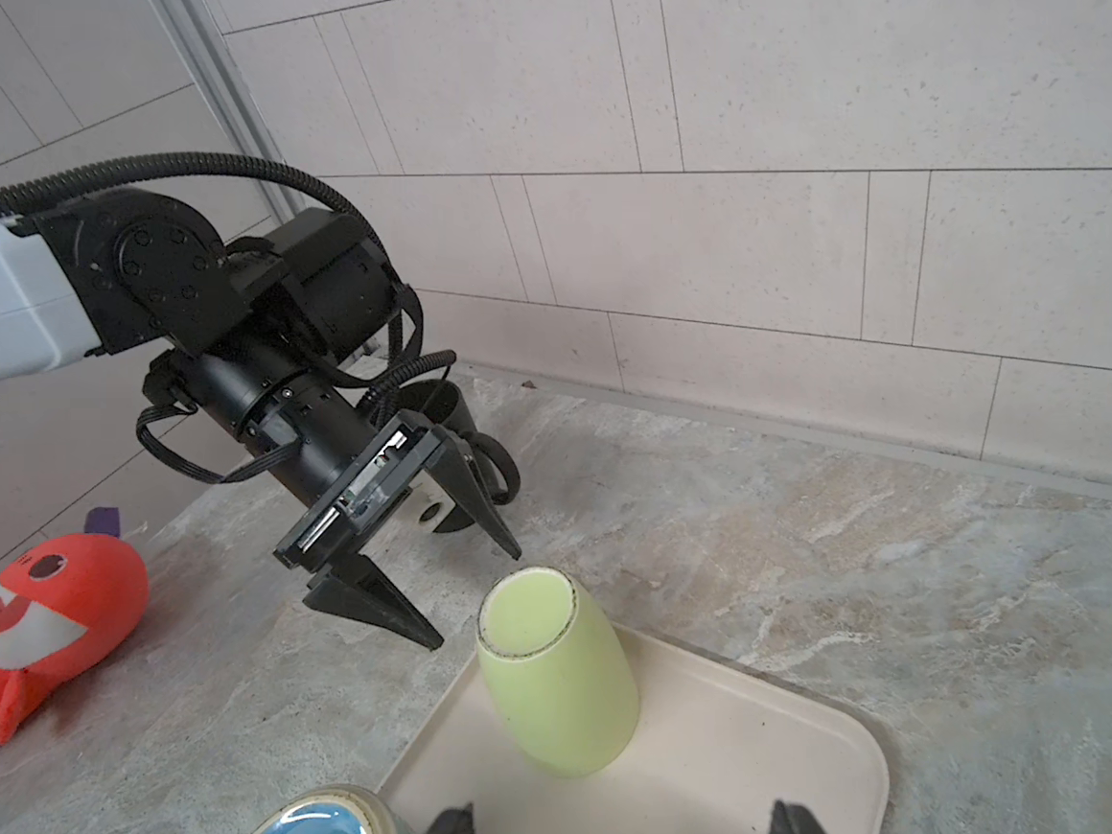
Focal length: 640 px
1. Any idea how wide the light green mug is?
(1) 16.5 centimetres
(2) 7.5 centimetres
(2)
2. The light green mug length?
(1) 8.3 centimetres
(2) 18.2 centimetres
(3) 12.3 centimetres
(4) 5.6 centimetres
(3)
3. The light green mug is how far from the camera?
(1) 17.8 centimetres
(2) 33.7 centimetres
(2)
